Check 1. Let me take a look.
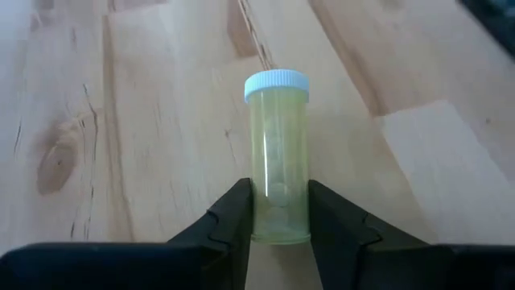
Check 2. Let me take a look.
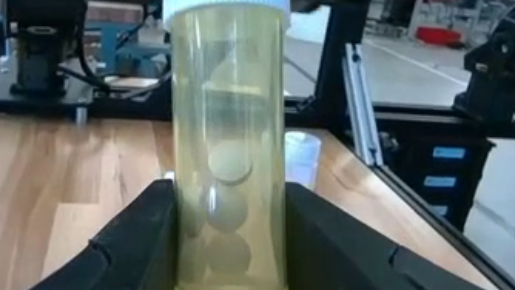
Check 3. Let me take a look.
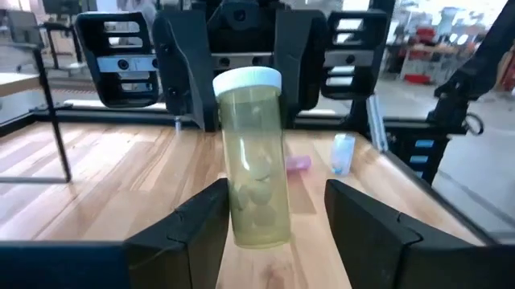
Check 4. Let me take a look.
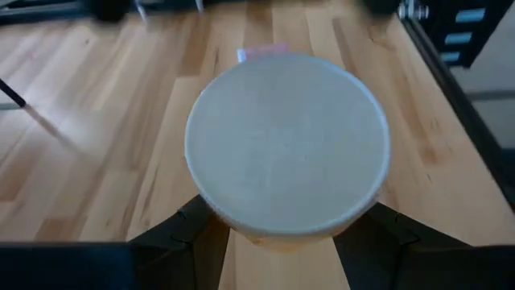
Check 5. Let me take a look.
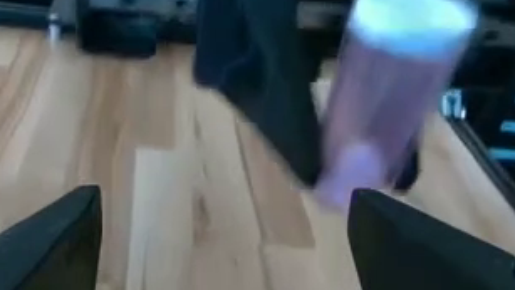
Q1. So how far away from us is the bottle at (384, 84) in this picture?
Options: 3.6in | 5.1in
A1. 5.1in

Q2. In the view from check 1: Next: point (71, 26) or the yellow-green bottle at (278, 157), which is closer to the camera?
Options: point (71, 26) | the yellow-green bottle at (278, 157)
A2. the yellow-green bottle at (278, 157)

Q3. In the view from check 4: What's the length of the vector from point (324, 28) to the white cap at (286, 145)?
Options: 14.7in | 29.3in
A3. 14.7in

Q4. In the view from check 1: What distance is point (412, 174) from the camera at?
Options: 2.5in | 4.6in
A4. 4.6in

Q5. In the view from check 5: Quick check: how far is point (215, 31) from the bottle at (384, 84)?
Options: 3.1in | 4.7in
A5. 3.1in

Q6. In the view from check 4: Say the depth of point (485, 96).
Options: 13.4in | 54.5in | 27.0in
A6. 54.5in

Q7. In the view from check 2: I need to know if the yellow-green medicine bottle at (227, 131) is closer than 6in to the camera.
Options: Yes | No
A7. Yes

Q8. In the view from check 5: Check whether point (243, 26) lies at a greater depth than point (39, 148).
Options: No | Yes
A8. No

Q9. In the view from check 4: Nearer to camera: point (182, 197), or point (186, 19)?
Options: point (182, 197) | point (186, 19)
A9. point (182, 197)

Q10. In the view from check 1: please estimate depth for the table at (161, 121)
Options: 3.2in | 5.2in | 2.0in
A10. 5.2in

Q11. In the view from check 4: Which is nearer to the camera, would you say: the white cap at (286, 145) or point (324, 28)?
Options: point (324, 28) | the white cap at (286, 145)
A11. the white cap at (286, 145)

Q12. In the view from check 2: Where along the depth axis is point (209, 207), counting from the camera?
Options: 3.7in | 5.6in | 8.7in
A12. 3.7in

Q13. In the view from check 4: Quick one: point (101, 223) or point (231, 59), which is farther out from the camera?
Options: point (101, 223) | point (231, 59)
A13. point (231, 59)

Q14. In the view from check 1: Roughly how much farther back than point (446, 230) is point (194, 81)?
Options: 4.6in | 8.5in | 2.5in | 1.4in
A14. 1.4in

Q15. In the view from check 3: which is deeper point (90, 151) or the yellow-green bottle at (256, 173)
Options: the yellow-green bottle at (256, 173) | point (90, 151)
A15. point (90, 151)

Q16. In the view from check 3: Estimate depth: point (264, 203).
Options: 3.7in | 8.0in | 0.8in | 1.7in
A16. 3.7in

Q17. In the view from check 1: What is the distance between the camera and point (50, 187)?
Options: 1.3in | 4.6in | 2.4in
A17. 4.6in

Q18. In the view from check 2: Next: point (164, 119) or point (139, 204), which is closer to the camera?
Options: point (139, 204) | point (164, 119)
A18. point (139, 204)

